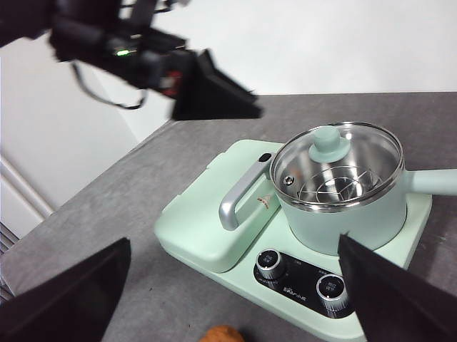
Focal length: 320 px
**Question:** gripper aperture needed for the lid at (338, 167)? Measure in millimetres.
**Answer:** Approx. 100 millimetres.

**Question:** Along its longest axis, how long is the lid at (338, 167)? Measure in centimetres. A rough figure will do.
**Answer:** Approx. 15 centimetres.

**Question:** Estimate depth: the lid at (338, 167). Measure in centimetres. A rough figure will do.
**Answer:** Approx. 38 centimetres.

